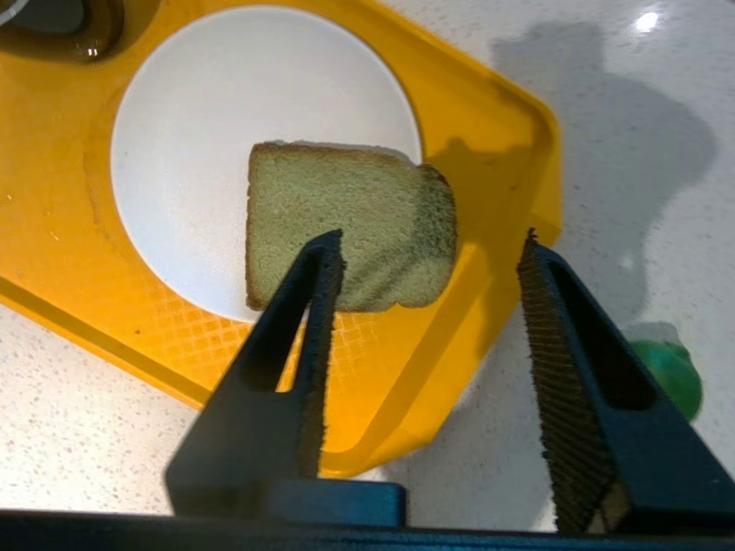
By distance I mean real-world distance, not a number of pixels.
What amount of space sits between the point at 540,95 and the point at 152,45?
0.257 m

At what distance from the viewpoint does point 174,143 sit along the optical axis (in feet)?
1.068

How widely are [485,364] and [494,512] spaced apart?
0.117m

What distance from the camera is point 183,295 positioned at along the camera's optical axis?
1.093ft

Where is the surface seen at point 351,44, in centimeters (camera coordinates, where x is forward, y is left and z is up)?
(30.4, 0.9, 14.3)

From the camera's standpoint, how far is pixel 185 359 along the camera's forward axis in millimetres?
357

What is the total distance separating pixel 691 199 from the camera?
0.329 meters

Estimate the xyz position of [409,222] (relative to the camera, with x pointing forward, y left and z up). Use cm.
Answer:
(29.9, -2.6, 3.3)

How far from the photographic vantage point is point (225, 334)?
0.353m

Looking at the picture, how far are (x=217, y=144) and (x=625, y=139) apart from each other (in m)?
0.272

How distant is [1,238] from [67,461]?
6.66 inches

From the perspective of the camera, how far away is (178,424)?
367 millimetres

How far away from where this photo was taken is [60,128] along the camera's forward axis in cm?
33.6

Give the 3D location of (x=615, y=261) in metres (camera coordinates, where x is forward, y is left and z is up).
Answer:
(0.337, -0.174, 0.010)

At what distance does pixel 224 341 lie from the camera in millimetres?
354

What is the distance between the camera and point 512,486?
365 millimetres

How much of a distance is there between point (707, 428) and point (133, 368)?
0.417 metres

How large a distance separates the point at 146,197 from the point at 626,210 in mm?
324
